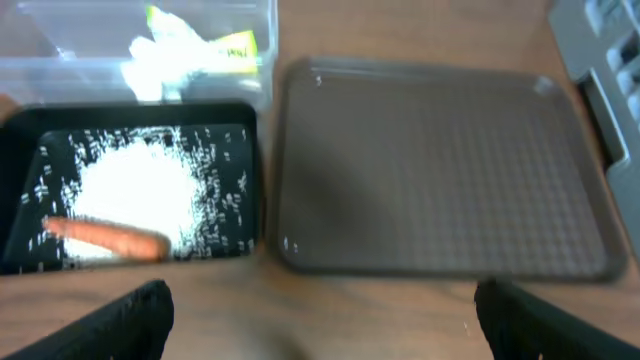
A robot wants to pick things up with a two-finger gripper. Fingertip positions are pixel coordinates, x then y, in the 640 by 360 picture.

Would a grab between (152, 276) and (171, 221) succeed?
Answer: No

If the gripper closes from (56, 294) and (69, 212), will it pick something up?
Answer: No

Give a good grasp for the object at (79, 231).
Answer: [[94, 257], [119, 215]]

